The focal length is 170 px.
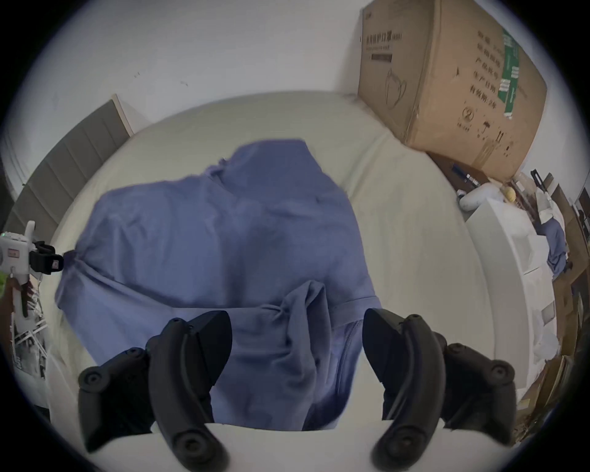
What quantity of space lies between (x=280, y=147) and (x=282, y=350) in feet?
0.879

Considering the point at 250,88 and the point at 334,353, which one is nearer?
the point at 334,353

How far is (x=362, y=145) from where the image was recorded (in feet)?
1.023

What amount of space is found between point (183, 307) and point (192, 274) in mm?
39

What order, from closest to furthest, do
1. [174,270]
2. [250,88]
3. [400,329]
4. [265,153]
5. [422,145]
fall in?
1. [400,329]
2. [174,270]
3. [265,153]
4. [422,145]
5. [250,88]

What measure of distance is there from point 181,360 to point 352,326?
132 millimetres

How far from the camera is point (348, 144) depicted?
31.3cm

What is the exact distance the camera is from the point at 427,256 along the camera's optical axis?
17.4cm

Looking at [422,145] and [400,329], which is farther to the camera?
[422,145]

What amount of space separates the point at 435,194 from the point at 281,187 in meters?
0.264

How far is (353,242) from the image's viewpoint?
17.5 centimetres

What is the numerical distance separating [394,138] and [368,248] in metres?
0.350

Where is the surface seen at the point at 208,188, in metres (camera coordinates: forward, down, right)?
(0.208, -0.063, -0.114)

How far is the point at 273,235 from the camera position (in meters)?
0.187

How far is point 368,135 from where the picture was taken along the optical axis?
0.341m

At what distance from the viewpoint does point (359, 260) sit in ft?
0.542

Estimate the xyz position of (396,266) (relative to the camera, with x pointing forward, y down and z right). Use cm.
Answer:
(17.1, 3.4, 11.2)

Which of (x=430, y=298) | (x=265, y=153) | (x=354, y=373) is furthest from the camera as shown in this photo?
(x=265, y=153)

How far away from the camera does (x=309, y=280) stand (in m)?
0.156

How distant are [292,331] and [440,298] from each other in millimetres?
169

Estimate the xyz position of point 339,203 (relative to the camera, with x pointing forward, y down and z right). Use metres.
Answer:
(0.200, -0.039, 0.053)

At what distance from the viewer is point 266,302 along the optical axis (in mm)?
151

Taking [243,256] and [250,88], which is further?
[250,88]
